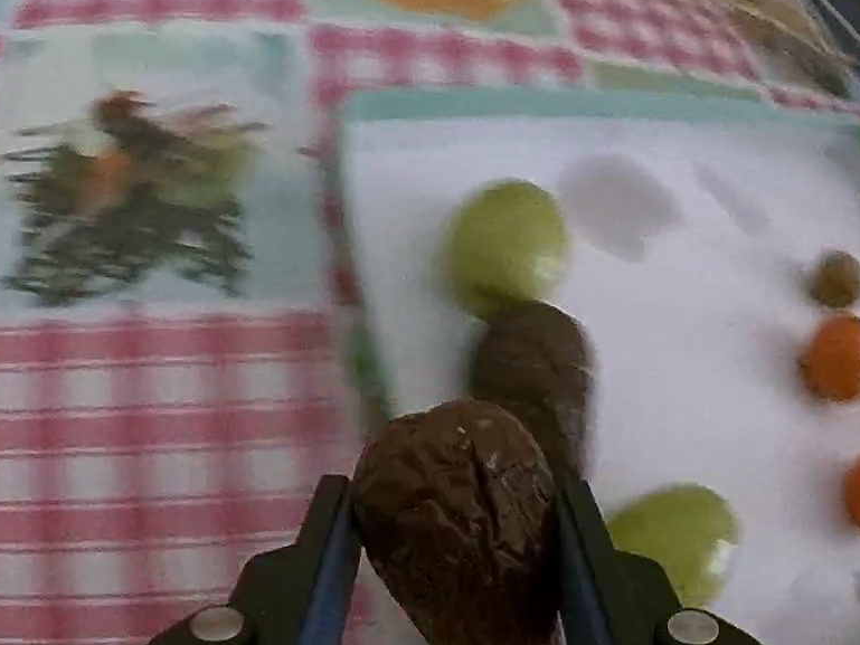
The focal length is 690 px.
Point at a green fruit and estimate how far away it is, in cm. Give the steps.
Location: (504, 242)
Endpoints: (446, 263), (566, 227)
Span in the image = sqrt((566 - 446)**2 + (263 - 227)**2) = 125 px
Real span ~ 4.0 cm
Distance from the camera = focal length * real span / span in the image = 690 * 4.0 / 125 = 22.1 cm
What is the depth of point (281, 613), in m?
0.080
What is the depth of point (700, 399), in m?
0.238
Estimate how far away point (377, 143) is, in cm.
23.6
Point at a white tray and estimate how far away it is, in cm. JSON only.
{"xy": [698, 328], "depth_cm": 25.3}
